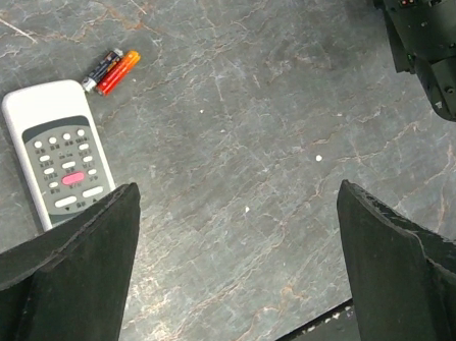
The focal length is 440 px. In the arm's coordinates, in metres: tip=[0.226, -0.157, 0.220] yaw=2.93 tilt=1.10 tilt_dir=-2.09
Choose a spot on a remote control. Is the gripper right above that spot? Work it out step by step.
Remote control: at (48, 113)
Going straight down, the gripper lands at: (97, 198)
Offset right in the picture ≈ -0.040 m
Offset up in the picture ≈ 0.058 m
Picture right, in the arm's axes = (cos(yaw), sin(yaw)) = (cos(2.93), sin(2.93)) = (-0.978, 0.210)
Picture up, in the arm's axes = (-sin(yaw), cos(yaw)) = (-0.210, -0.978)
Move = offset right × picture right + offset up × picture up = -0.040 × (-0.978, 0.210) + 0.058 × (-0.210, -0.978) = (0.027, -0.065) m
Target = tip + move = (0.226, -0.157) + (0.027, -0.065) = (0.253, -0.222) m
Length of the move = √(0.027² + (-0.065)²) = 0.070 m
Lined up (within 0.02 m)? 0.070 ≥ 0.02, so no
